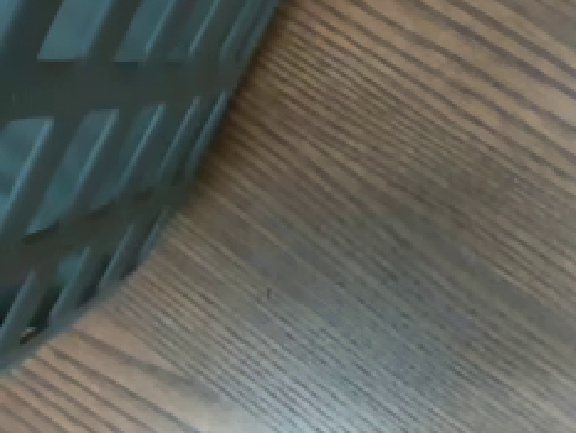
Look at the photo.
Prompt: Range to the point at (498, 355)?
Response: It's about 9.9 inches away.

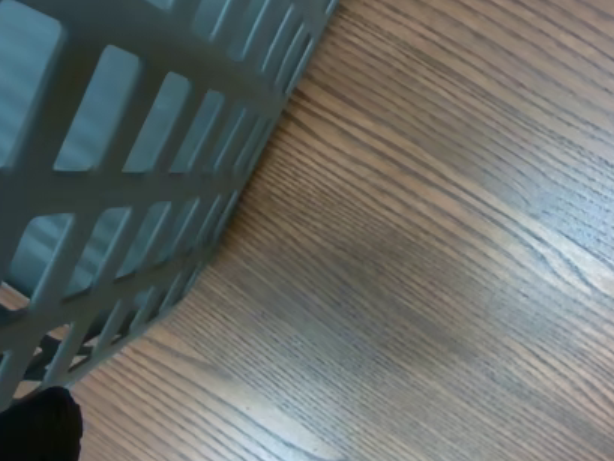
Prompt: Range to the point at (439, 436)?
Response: It's about 9.8 inches away.

